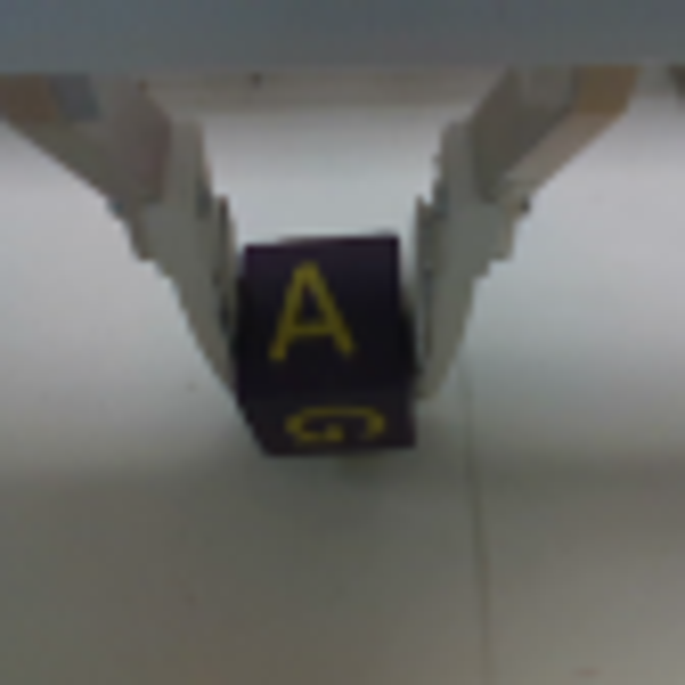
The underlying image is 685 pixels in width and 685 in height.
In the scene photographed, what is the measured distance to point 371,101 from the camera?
248 mm

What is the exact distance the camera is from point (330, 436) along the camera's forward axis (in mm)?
187

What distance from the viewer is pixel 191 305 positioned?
0.508 feet

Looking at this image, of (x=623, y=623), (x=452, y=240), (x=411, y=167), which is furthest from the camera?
(x=411, y=167)

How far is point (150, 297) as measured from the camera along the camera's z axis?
0.22 metres

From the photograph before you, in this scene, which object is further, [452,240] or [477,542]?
[477,542]

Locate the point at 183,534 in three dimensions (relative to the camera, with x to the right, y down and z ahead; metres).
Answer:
(-0.036, 0.041, 0.187)

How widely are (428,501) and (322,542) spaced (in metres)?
0.03

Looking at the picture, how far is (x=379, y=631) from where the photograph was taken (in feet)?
0.58

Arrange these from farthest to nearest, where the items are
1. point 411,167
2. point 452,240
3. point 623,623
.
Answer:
point 411,167 → point 623,623 → point 452,240

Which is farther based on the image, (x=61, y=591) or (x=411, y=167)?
(x=411, y=167)

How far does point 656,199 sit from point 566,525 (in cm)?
9.6

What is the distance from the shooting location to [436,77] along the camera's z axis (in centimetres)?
25.2

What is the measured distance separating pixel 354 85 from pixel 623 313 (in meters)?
0.10

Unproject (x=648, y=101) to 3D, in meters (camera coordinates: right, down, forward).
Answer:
(0.086, -0.070, 0.249)

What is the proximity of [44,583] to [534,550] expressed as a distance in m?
0.10

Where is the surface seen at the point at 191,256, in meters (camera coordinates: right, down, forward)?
(-0.028, -0.016, 0.153)

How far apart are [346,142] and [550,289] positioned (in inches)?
2.80

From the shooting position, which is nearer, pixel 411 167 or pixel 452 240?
pixel 452 240

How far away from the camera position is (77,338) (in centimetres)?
21.1

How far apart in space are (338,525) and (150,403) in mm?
53

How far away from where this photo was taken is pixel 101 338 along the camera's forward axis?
211 millimetres

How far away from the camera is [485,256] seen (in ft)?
0.52
